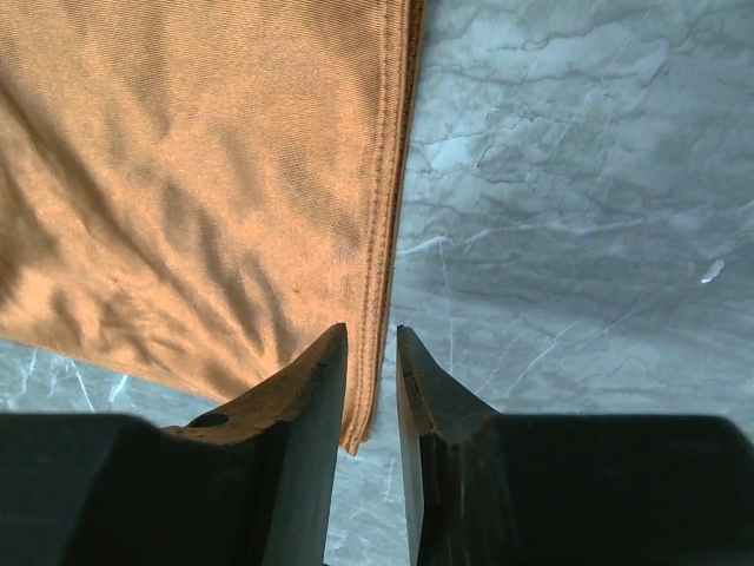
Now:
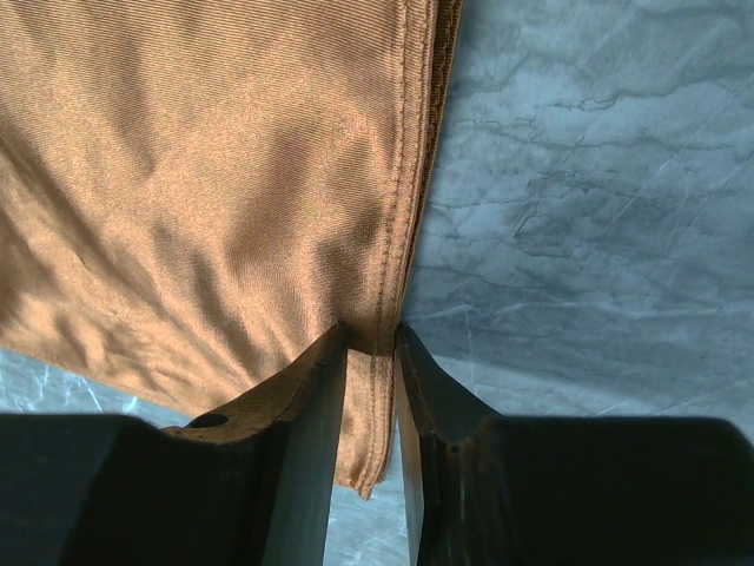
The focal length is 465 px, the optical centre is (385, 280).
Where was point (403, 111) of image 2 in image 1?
[386, 59]
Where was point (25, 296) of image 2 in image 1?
[25, 271]
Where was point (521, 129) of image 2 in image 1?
[478, 69]
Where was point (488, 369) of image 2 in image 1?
[461, 300]
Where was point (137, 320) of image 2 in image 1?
[137, 287]
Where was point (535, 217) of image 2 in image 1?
[493, 147]
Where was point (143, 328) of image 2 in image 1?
[142, 295]
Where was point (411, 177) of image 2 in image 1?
[391, 117]
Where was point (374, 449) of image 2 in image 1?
[360, 402]
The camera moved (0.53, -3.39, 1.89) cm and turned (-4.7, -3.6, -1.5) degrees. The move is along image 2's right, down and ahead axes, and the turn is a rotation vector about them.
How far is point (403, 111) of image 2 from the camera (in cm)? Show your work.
Match in image 1: (386, 59)
Lens distortion: small
With the camera's turn undone = (386, 59) rotated by (4.7, 3.6, 1.5) degrees = (423, 10)
Disparity in y = 10 - 111 = -101 px
Pixels from centre = 10 - 280 = -270 px
Depth = (focal length * move down - pixels from centre * move ahead) / disparity = (465 * (-3.39) - (-270) * 1.89) / (-101) = (-1576.35 - (-510.3)) / (-101) = -1066.05 / (-101) = 10.6 cm
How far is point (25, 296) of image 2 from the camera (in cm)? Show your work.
Match in image 1: (25, 271)
Lens distortion: small
With the camera's turn undone = (25, 271) rotated by (4.7, 3.6, 1.5) degrees = (69, 225)
Disparity in y = 225 - 296 = -71 px
Pixels from centre = 225 - 280 = -55 px
Depth = (focal length * move down - pixels from centre * move ahead) / disparity = (465 * (-3.39) - (-55) * 1.89) / (-71) = (-1576.35 - (-103.95)) / (-71) = -1472.4 / (-71) = 20.7 cm
